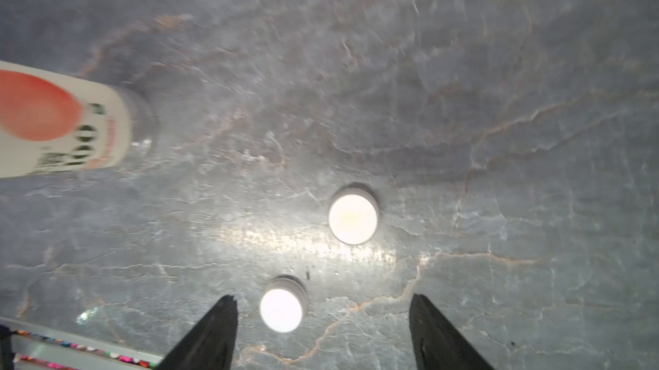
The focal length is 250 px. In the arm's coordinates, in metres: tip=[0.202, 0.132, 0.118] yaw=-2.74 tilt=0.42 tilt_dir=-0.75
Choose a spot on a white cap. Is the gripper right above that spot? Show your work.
White cap: pixel (354, 206)
Where the gripper would land: (344, 231)
Offset right in the image ≈ 0.007 m
Offset up in the image ≈ 0.018 m
Image right, in the arm's axes = (cos(yaw), sin(yaw)) = (cos(-2.74), sin(-2.74)) = (-0.920, -0.391)
Image up, in the arm's axes = (-sin(yaw), cos(yaw)) = (0.391, -0.920)
Move = offset right * image right + offset up * image up = 0.007 * (-0.920, -0.391) + 0.018 * (0.391, -0.920) = (0.001, -0.019) m
Target = tip + move = (0.202, 0.132) + (0.001, -0.019) = (0.203, 0.113) m
Distance to move = sqrt(0.001^2 + (-0.019)^2) = 0.019 m
Lined up (within 0.02 m)? 0.019 < 0.02, so yes
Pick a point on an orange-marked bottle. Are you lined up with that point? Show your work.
Orange-marked bottle: pixel (47, 121)
Where the gripper would land: (344, 231)
Offset right in the image ≈ -0.167 m
Offset up in the image ≈ 0.071 m
Image right, in the arm's axes = (cos(yaw), sin(yaw)) = (cos(-2.74), sin(-2.74)) = (-0.920, -0.391)
Image up, in the arm's axes = (-sin(yaw), cos(yaw)) = (0.391, -0.920)
Move = offset right * image right + offset up * image up = -0.167 * (-0.920, -0.391) + 0.071 * (0.391, -0.920) = (0.181, 0.000) m
Target = tip + move = (0.202, 0.132) + (0.181, 0.000) = (0.383, 0.132) m
Distance to move = sqrt(0.181^2 + 0.000^2) = 0.181 m
Lined up (within 0.02 m)? 0.181 >= 0.02, so no
